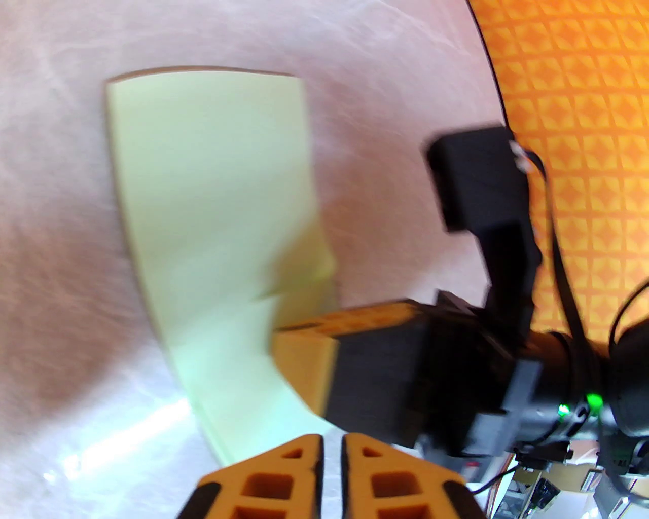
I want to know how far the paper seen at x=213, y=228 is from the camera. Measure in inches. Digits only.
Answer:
5.3
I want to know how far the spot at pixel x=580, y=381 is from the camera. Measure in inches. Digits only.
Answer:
4.5
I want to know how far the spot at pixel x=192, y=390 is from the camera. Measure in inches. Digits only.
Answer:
5.1
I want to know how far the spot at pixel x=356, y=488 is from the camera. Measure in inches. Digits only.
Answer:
2.4
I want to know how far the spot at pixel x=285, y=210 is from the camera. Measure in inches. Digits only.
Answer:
6.4
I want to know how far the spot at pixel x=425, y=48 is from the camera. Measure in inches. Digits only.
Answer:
10.3
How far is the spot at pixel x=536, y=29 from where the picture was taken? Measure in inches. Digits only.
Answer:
14.9
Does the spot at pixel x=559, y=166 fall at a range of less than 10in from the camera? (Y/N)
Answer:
N.
